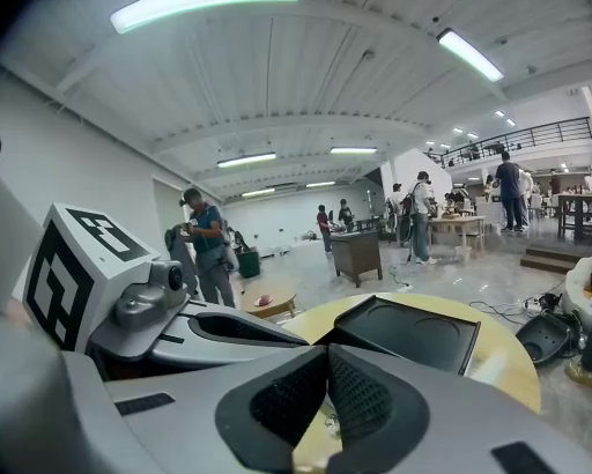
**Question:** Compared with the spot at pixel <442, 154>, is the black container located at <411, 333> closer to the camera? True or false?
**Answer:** true

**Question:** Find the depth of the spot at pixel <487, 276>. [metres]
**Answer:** Close to 1.41 m.

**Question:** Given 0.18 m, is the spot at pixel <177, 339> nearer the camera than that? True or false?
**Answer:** true

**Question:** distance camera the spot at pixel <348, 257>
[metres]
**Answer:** It's roughly 2.41 m from the lens.

